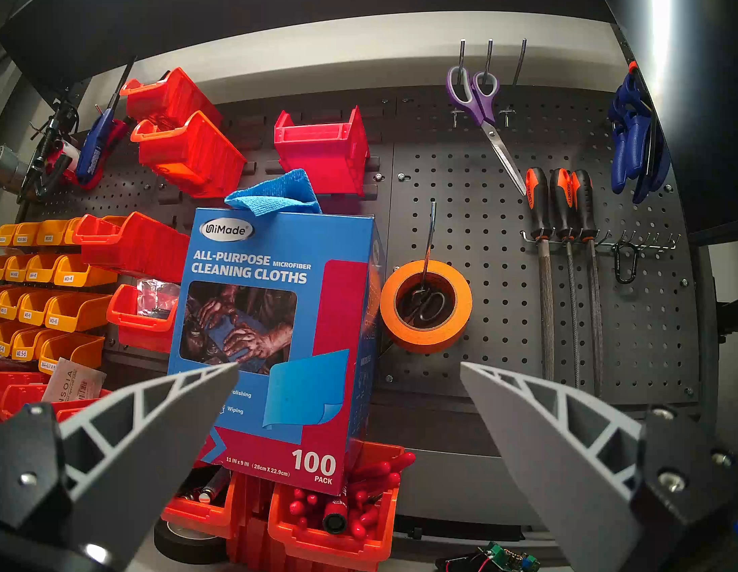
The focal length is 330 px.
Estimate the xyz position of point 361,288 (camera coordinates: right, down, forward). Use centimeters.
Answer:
(-0.6, 0.2, 27.8)

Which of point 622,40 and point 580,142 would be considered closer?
point 580,142

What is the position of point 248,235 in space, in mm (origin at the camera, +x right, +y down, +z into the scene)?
(-111, -46, 296)

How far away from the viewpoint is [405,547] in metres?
0.422

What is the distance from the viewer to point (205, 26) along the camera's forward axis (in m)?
0.583

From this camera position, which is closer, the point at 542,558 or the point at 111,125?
the point at 542,558

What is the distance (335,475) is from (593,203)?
488 millimetres

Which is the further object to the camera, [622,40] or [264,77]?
[264,77]

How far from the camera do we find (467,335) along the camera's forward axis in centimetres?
44.3

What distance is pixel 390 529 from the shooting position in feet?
0.795

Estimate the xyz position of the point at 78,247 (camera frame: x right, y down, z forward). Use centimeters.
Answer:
(-54.3, -7.1, 52.5)

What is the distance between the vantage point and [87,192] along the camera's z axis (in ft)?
2.013

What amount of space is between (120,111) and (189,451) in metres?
1.073

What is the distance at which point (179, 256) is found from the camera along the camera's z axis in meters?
0.486

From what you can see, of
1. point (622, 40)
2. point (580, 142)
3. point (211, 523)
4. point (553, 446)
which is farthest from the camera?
point (622, 40)

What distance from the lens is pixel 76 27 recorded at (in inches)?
20.30

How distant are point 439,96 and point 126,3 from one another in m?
0.661

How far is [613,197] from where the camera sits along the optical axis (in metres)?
0.450

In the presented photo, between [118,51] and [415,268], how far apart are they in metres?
0.862

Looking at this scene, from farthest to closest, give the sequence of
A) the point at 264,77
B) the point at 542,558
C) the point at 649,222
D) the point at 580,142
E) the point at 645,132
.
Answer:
the point at 264,77 > the point at 580,142 > the point at 649,222 > the point at 542,558 > the point at 645,132

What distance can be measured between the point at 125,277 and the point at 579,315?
0.735 m

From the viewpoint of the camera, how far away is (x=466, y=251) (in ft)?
1.534

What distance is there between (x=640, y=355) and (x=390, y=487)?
1.227 feet
